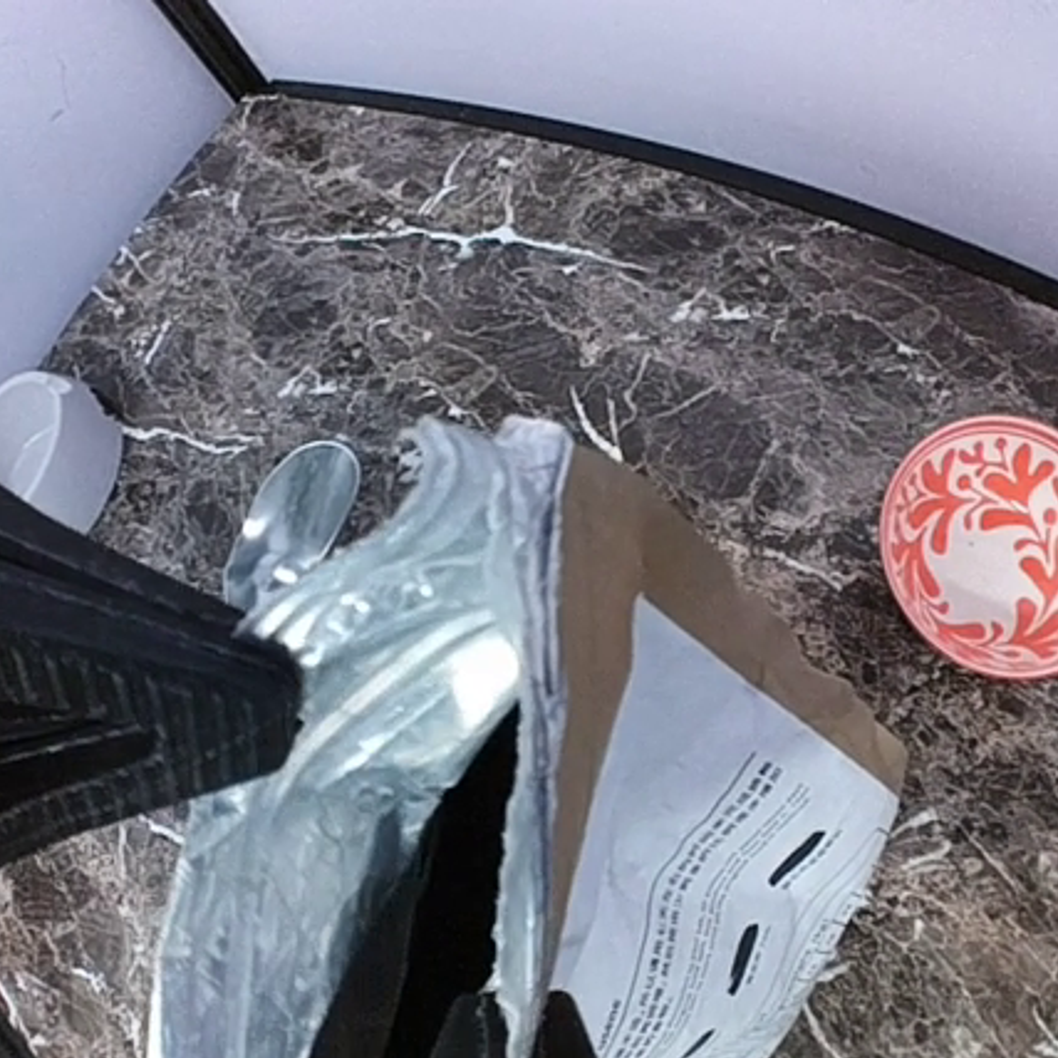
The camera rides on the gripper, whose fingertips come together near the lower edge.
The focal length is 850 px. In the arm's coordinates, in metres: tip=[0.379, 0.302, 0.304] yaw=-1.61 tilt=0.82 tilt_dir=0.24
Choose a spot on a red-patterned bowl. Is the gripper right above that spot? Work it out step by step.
Red-patterned bowl: pixel (1009, 546)
Spot straight below the gripper: (700, 917)
Gap right in the picture ≈ 0.157 m
Gap up in the picture ≈ 0.152 m
Picture right, in the arm's axes = (cos(yaw), sin(yaw)) = (cos(-1.61), sin(-1.61)) = (-0.039, -0.999)
Picture up, in the arm's axes = (-sin(yaw), cos(yaw)) = (0.999, -0.039)
Move = gap right × picture right + gap up × picture up = 0.157 × (-0.039, -0.999) + 0.152 × (0.999, -0.039) = (0.146, -0.163) m
Target = tip + move = (0.379, 0.302) + (0.146, -0.163) = (0.525, 0.139) m
Length of the move = √(0.146² + (-0.163)²) = 0.219 m
Lined up (within 0.02 m)? 0.219 ≥ 0.02, so no
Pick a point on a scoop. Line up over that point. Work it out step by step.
Scoop: pixel (303, 501)
Spot straight below the gripper: (700, 917)
Gap right in the picture ≈ -0.183 m
Gap up in the picture ≈ 0.203 m
Picture right, in the arm's axes = (cos(yaw), sin(yaw)) = (cos(-1.61), sin(-1.61)) = (-0.039, -0.999)
Picture up, in the arm's axes = (-sin(yaw), cos(yaw)) = (0.999, -0.039)
Move = gap right × picture right + gap up × picture up = -0.183 × (-0.039, -0.999) + 0.203 × (0.999, -0.039) = (0.210, 0.175) m
Target = tip + move = (0.379, 0.302) + (0.210, 0.175) = (0.589, 0.477) m
Length of the move = √(0.210² + 0.175²) = 0.273 m
Lined up already (within 0.02 m)? 0.273 ≥ 0.02, so no
